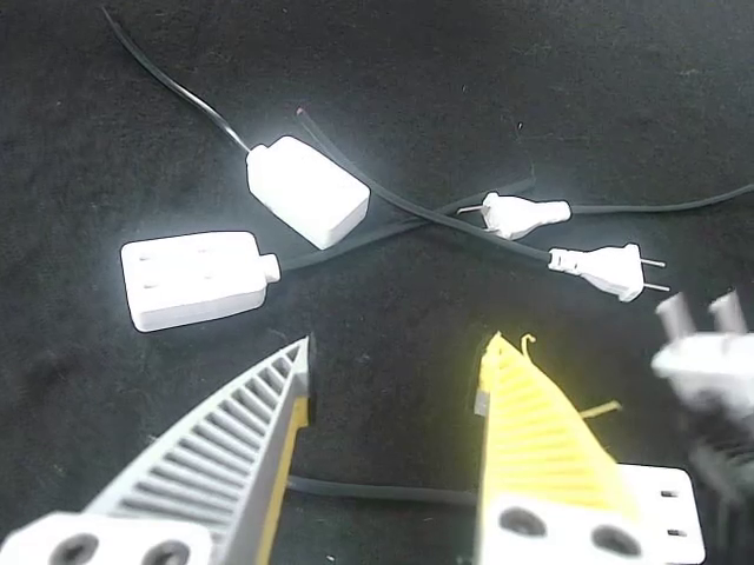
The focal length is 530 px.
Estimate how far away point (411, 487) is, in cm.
18.4
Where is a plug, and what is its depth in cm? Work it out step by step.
Position in the image: (511, 217)
Opposite edges: (511, 240), (517, 196)
Apparent span = sqrt((517 - 511)**2 + (240 - 196)**2) = 44 px
True span ~ 2.1 cm
Depth = focal length * true span / apparent span = 530 * 2.1 / 44 = 25.3 cm
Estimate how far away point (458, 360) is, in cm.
21.0
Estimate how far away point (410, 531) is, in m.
0.178
